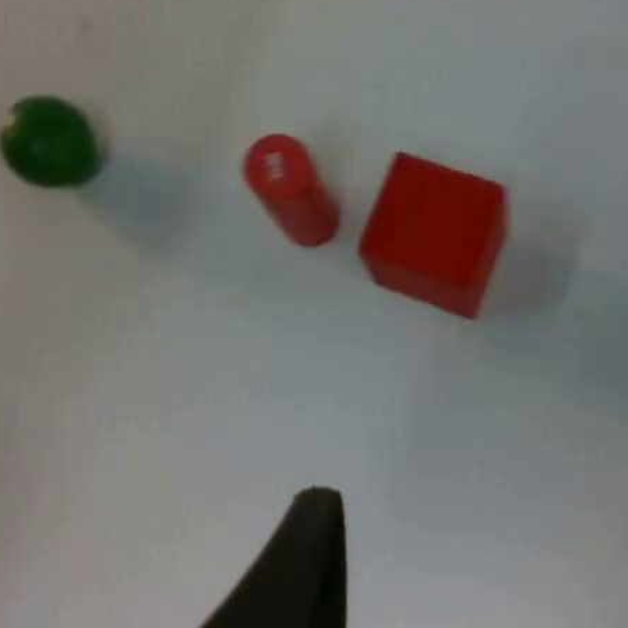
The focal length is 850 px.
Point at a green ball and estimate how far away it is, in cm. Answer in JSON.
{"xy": [50, 141], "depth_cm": 37.8}
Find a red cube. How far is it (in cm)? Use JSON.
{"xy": [433, 232], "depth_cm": 33.7}
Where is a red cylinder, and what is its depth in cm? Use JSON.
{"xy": [289, 189], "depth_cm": 33.8}
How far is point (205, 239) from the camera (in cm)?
40.4
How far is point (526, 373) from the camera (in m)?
0.37
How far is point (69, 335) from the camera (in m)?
0.40
